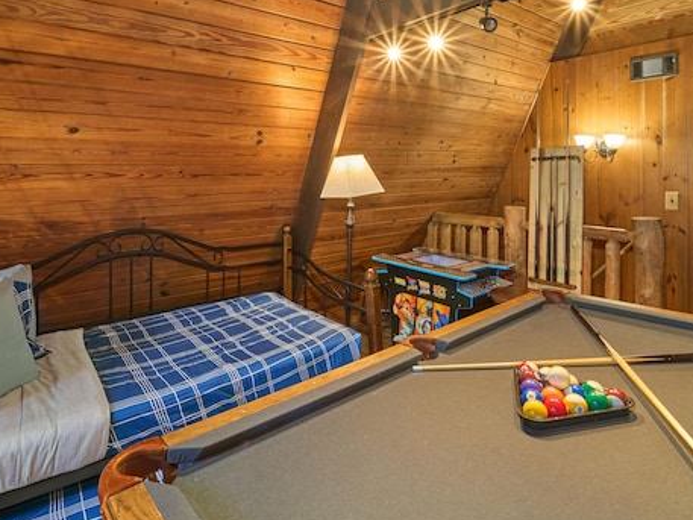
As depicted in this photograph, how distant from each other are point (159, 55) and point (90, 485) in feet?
5.81

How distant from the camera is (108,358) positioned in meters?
2.11

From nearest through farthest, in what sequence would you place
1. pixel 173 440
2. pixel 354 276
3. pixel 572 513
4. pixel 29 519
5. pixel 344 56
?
pixel 572 513, pixel 173 440, pixel 29 519, pixel 344 56, pixel 354 276

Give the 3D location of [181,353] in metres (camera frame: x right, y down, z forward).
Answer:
(-0.74, 0.42, 2.18)

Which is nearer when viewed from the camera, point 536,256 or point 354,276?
point 536,256

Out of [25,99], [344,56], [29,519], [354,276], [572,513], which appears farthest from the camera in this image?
[354,276]

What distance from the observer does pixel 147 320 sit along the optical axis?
266cm

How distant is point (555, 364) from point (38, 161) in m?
2.31

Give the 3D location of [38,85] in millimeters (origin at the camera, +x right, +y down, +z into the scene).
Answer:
(-1276, -721, 2031)

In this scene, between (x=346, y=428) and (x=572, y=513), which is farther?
(x=346, y=428)

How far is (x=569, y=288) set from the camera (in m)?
3.16

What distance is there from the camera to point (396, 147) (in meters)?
3.44

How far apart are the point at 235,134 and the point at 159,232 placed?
72cm

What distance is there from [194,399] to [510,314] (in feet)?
4.00

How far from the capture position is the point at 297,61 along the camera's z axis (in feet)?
8.55

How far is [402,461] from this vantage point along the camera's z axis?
95 centimetres

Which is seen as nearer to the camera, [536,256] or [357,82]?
[357,82]

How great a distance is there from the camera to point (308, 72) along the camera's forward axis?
2.69 meters

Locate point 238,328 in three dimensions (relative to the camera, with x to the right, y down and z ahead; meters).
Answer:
(-0.55, 0.35, 2.51)

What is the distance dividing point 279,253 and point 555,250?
1867mm

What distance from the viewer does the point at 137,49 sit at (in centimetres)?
213

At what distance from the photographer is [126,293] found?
2873mm

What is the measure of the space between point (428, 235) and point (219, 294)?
1.89 m
